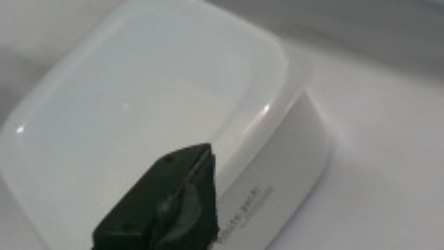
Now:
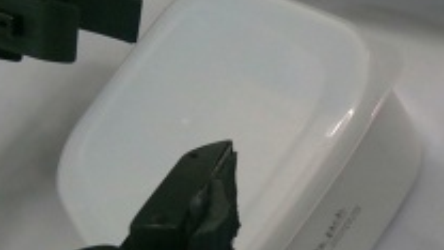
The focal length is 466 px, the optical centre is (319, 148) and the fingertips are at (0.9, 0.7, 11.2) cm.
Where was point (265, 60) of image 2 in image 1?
[200, 61]
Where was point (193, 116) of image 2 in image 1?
[133, 102]
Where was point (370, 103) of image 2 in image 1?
[284, 101]
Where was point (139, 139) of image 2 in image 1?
[80, 121]
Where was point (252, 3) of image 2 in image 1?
[194, 11]
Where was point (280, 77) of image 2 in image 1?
[211, 76]
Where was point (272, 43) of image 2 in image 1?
[207, 47]
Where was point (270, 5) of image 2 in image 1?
[208, 14]
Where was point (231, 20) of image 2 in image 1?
[174, 24]
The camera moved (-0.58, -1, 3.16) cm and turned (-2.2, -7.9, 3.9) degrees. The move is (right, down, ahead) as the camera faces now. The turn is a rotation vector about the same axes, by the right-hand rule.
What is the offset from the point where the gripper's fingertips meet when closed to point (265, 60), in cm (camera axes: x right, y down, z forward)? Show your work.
In image 1: (200, 61)
Lens distortion: small
With the camera's turn undone = (200, 61) rotated by (2.2, 7.9, -3.9) degrees = (260, 51)
Disparity in y = 51 - 60 = -9 px, too small to triangulate
Depth by eye ≈ 16.2 cm
Right of the camera = (x - centre x) × depth / focal length = (265 - 319) × 16.2 / 466 = -1.9 cm
Down from the camera = (y - centre y) × depth / focal length = (60 - 148) × 16.2 / 466 = -3.1 cm
From the fingertips = (right, down, depth) - fingertips = (-1.9, -3.1, 16.2) - (0.9, 0.7, 11.2) = (-2.8, -3.8, 5.0) cm
Between the fingers? no
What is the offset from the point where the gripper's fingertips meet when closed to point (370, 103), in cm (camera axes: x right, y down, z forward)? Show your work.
In image 1: (284, 101)
Lens distortion: small
With the camera's turn undone = (284, 101) rotated by (2.2, 7.9, -3.9) degrees = (345, 83)
Disparity in x = 345 - 370 = -25 px
Pixels from centre = 345 - 319 = 26 px
Depth = (focal length × move right - pixels from centre × move ahead) / disparity = (466 × (-0.58) - 26 × 3.16) / (-25) = (-270.28 - 82.16) / (-25) = -352.44 / (-25) = 14.1 cm
Right of the camera = (x - centre x) × depth / focal length = (370 - 319) × 14.1 / 466 = 1.5 cm
Down from the camera = (y - centre y) × depth / focal length = (103 - 148) × 14.1 / 466 = -1.4 cm
From the fingertips = (right, down, depth) - fingertips = (1.5, -1.4, 14.1) - (0.9, 0.7, 11.2) = (0.6, -2.1, 2.9) cm
Between the fingers? no
